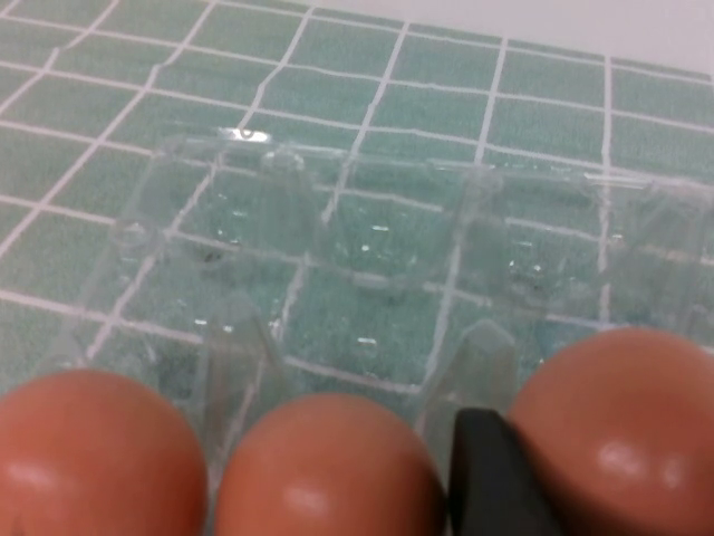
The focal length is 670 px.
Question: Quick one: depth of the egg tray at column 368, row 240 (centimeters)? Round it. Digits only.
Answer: 23

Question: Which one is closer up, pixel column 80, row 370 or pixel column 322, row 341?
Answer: pixel column 80, row 370

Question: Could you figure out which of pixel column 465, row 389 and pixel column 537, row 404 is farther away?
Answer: pixel column 465, row 389

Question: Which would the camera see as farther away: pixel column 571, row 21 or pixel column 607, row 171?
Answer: pixel column 571, row 21

